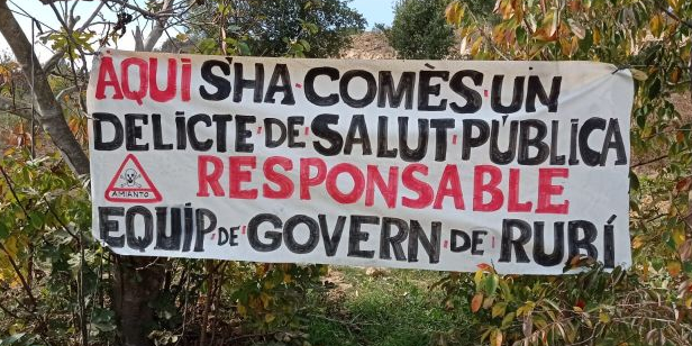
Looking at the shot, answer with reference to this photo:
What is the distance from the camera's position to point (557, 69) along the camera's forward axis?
2598 millimetres

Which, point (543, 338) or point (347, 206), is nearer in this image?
point (543, 338)

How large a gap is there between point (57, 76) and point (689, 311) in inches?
119

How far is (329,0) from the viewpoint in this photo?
11984mm

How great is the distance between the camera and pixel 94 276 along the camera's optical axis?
2.88 metres

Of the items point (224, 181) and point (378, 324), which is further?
point (378, 324)

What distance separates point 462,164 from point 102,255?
5.30 feet

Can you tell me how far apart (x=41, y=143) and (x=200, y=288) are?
4.14 feet

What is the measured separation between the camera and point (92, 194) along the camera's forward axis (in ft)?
8.75

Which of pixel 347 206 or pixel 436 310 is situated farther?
pixel 436 310

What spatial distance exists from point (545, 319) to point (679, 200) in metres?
0.81

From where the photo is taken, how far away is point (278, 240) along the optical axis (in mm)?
2702

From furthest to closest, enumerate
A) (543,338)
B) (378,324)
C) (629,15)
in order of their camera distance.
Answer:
(378,324), (629,15), (543,338)

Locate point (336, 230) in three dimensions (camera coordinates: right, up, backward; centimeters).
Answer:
(-4, -24, -269)

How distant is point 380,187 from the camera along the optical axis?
2.66m

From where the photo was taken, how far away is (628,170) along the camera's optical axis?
2.59 m

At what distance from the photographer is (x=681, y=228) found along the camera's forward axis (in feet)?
7.83

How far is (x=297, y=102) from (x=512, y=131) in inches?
34.9

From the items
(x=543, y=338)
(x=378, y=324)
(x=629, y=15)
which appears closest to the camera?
(x=543, y=338)

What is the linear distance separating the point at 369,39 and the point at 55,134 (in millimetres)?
21476

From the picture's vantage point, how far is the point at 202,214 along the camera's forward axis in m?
2.70

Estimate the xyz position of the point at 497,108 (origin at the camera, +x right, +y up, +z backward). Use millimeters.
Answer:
(610, 261, -2626)

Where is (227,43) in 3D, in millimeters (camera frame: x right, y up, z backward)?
(-543, 594, -2923)
